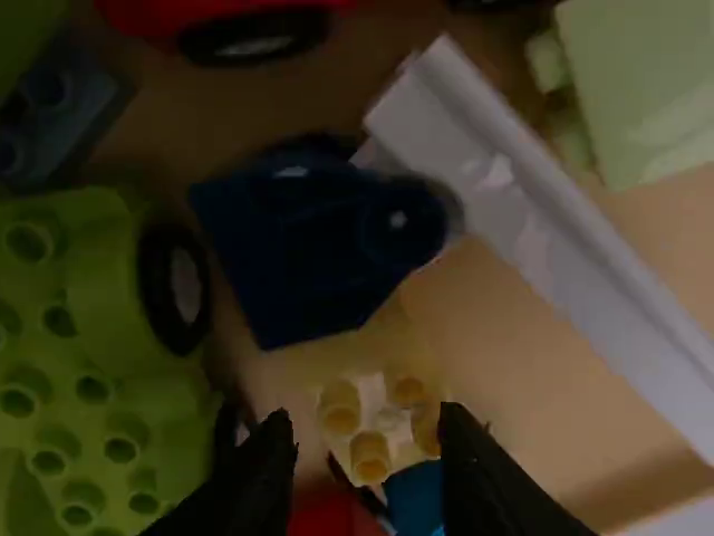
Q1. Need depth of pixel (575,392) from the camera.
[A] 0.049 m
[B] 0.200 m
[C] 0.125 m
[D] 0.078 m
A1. [C]

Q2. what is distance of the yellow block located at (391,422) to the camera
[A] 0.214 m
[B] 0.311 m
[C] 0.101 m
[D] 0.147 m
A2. [C]

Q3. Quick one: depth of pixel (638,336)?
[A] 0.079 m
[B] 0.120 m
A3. [A]

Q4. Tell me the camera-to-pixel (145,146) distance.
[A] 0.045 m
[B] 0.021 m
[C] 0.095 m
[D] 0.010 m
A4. [C]

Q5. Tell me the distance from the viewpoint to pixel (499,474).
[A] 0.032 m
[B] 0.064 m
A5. [B]

